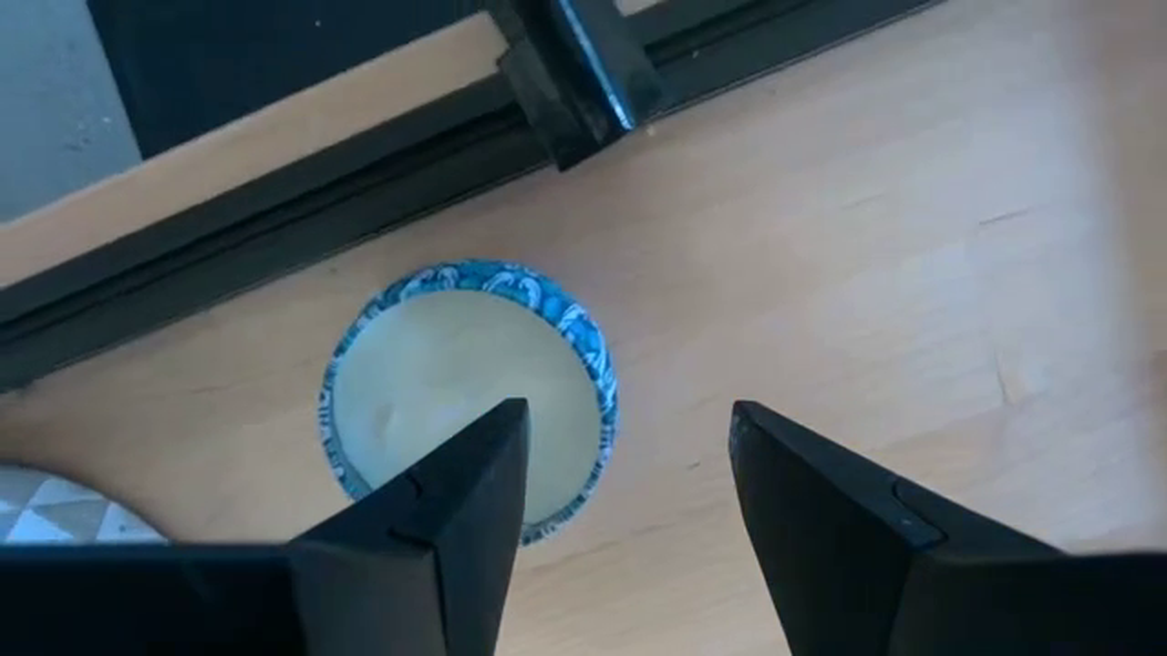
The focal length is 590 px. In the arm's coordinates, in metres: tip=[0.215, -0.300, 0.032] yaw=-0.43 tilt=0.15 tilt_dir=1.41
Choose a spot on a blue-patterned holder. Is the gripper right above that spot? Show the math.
Blue-patterned holder: at (504, 279)
Where the gripper would land: (628, 361)
Offset right in the picture ≈ -0.026 m
Offset up in the picture ≈ 0.025 m
Picture right, in the arm's axes = (cos(yaw), sin(yaw)) = (cos(-0.43), sin(-0.43)) = (0.909, -0.417)
Picture up, in the arm's axes = (-sin(yaw), cos(yaw)) = (0.417, 0.909)
Move = offset right · picture right + offset up · picture up = -0.026 · (0.909, -0.417) + 0.025 · (0.417, 0.909) = (-0.013, 0.034) m
Goal = tip + move = (0.215, -0.300) + (-0.013, 0.034) = (0.202, -0.266) m
Distance to move = √((-0.013)² + 0.034²) = 0.036 m
Lined up (within 0.02 m)? 0.036 ≥ 0.02, so no
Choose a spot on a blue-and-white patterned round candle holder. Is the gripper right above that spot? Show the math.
Blue-and-white patterned round candle holder: at (476, 336)
Where the gripper would land: (628, 361)
Offset right in the picture ≈ -0.032 m
Offset up in the picture ≈ 0.014 m
Picture right, in the arm's axes = (cos(yaw), sin(yaw)) = (cos(-0.43), sin(-0.43)) = (0.909, -0.417)
Picture up, in the arm's axes = (-sin(yaw), cos(yaw)) = (0.417, 0.909)
Move = offset right · picture right + offset up · picture up = -0.032 · (0.909, -0.417) + 0.014 · (0.417, 0.909) = (-0.023, 0.026) m
Goal = tip + move = (0.215, -0.300) + (-0.023, 0.026) = (0.192, -0.274) m
Distance to move = √((-0.023)² + 0.026²) = 0.035 m
Lined up (within 0.02 m)? 0.035 ≥ 0.02, so no
